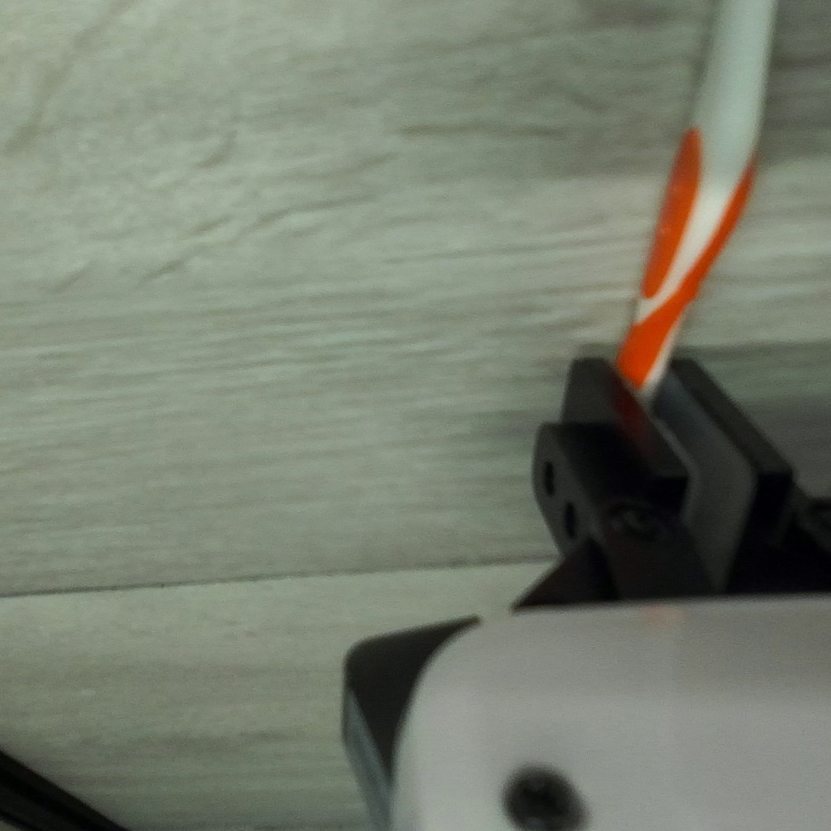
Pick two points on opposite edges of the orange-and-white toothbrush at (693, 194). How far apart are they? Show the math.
Actual size: about 1.1 cm
Edge pixels: (667, 187), (742, 208)
Size in pixels = sqrt((742 - 667)^2 + (208 - 187)^2) = 78 px
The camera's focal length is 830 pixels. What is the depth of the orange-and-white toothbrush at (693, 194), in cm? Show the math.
Distance = focal length * actual size / size in pixels = 830 * 1.1 / 78 = 11.7 cm
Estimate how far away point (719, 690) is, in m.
0.07
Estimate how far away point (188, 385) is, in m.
0.17
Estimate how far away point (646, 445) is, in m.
0.13
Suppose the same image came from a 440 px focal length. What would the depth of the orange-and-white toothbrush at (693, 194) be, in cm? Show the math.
Distance = focal length * actual size / size in pixels = 440 * 1.1 / 78 = 6.2 cm
